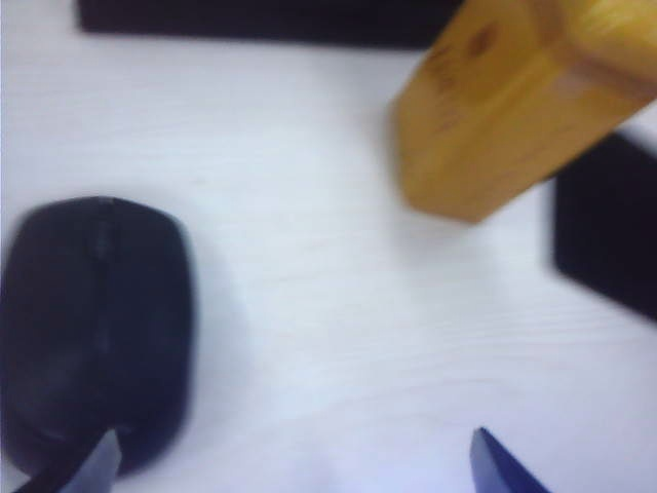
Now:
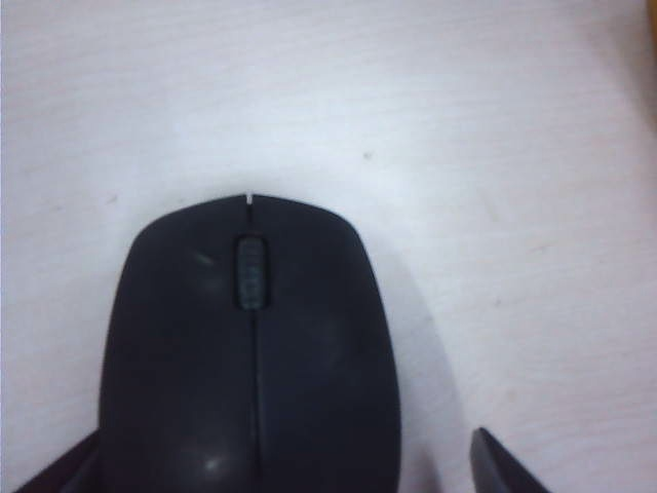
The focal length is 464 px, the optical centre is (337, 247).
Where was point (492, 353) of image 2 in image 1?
[272, 310]
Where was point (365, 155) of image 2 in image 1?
[193, 181]
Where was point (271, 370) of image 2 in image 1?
[110, 292]
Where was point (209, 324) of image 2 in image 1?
[71, 266]
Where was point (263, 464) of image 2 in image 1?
[99, 340]
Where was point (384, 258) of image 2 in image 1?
[204, 248]
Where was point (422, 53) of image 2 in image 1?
[242, 120]
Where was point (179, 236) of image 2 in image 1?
[53, 217]
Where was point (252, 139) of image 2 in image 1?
[113, 164]
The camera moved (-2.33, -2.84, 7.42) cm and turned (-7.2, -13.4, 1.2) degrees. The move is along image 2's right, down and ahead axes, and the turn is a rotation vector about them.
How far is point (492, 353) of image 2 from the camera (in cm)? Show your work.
Same point in image 1: (272, 310)
Lens distortion: small
Corrected for the turn = (272, 310) rotated by (7.2, 13.4, -1.2) degrees = (382, 251)
Parallax in x = 382 - 492 = -110 px
Pixels from centre = 382 - 337 = 45 px
Depth = (focal length * move right - pixels from centre * move ahead) / parallax = (464 * (-2.33) - 45 * 7.42) / (-110) = (-1081.12 - 333.9) / (-110) = -1415.02 / (-110) = 12.9 cm
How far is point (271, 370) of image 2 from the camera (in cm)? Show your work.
Same point in image 1: (110, 292)
Lens distortion: small
Corrected for the turn = (110, 292) rotated by (7.2, 13.4, -1.2) degrees = (234, 235)
Parallax in y = 235 - 370 = -135 px
Pixels from centre = 235 - 247 = -12 px
Depth = (focal length * move down - pixels from centre * move ahead) / parallax = (464 * (-2.84) - (-12) * 7.42) / (-135) = (-1317.76 - (-89.04)) / (-135) = -1228.72 / (-135) = 9.1 cm
